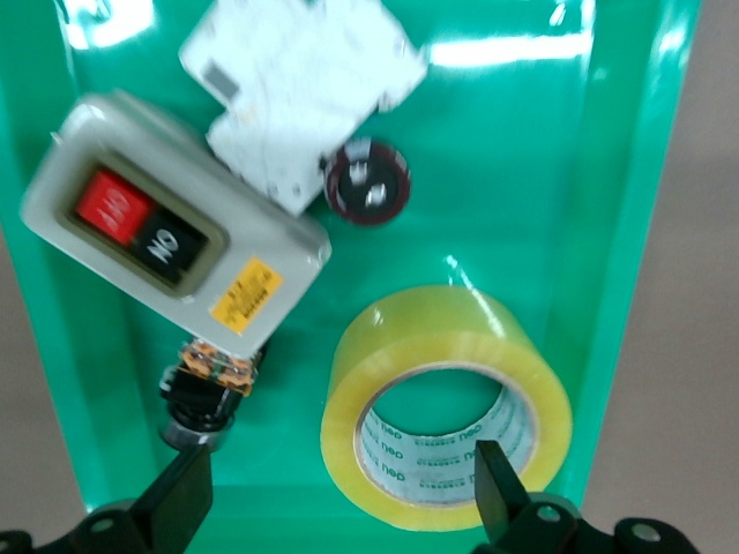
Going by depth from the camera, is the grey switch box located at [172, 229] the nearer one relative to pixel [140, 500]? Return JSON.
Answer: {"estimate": false}
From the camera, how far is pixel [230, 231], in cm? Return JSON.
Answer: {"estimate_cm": 15.9}
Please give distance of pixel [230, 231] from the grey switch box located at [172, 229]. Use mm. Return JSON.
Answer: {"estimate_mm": 19}
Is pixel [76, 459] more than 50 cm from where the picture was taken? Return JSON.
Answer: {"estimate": false}
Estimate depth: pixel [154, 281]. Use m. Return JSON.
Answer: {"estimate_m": 0.161}
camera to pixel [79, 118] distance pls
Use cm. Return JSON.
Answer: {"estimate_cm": 14.4}
